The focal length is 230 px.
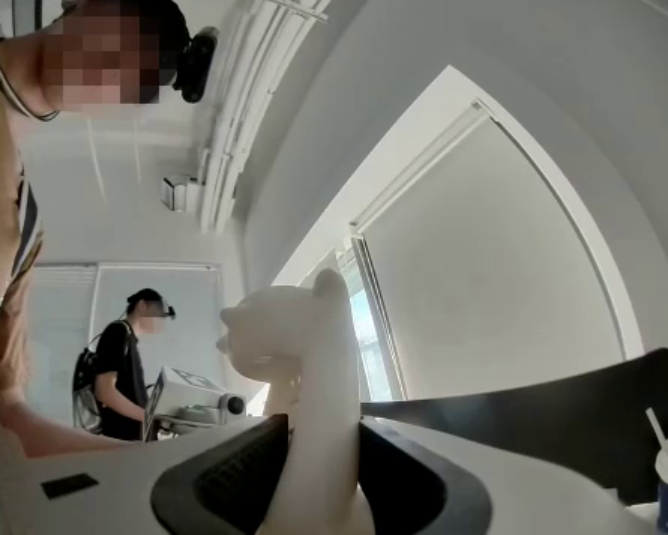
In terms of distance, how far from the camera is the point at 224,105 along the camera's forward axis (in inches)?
53.23

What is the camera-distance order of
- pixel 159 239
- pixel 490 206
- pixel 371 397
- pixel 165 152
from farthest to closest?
1. pixel 165 152
2. pixel 159 239
3. pixel 371 397
4. pixel 490 206

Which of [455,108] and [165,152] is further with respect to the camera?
[165,152]

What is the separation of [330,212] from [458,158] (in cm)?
56.5

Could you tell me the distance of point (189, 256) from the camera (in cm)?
212.6

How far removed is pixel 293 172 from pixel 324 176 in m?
0.46

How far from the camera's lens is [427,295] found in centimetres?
77.8

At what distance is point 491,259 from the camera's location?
605mm

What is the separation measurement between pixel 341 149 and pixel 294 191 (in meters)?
0.49

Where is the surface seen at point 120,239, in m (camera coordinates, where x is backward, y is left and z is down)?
(-1.778, 2.145, -0.358)

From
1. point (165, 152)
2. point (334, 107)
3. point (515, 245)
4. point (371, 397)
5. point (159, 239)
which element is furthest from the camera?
point (165, 152)

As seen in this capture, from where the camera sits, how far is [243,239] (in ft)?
8.48

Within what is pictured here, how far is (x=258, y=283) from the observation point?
72.79 inches

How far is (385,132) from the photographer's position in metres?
0.74

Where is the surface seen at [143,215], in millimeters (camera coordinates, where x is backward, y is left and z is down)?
(-2047, 2086, -643)

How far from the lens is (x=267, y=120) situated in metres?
2.20

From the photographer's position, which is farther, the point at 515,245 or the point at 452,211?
the point at 452,211

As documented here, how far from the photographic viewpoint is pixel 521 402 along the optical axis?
0.899 feet

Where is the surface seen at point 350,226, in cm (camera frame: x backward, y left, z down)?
(-112.9, -8.2, -20.6)

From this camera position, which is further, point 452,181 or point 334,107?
point 334,107

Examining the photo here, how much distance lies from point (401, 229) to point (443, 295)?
0.32m

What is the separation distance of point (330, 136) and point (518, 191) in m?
0.87

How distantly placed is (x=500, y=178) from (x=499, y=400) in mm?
620
